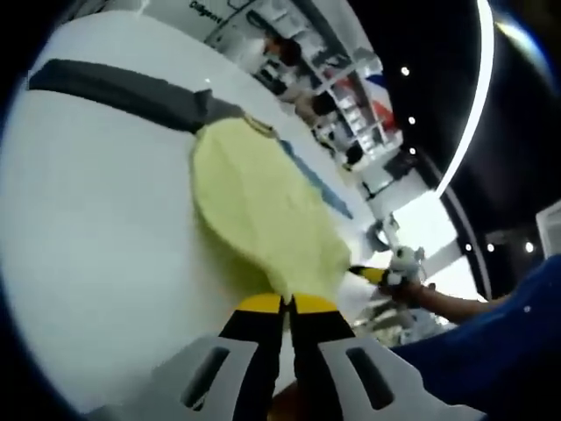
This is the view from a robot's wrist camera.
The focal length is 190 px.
Could you tell me how far apart the surface at (252, 206) and the surface at (408, 216) really are?
(A) 10.3 feet (B) 18.7 feet
Answer: B
Range to the yellow garment at pixel (263, 215)?
(A) 4.0 feet (B) 0.8 feet (C) 1.8 feet (D) 8.7 feet
Answer: B
Give me the range from the camera to the surface at (252, 206).
(A) 0.5 feet (B) 1.4 feet (C) 0.8 feet
Answer: C
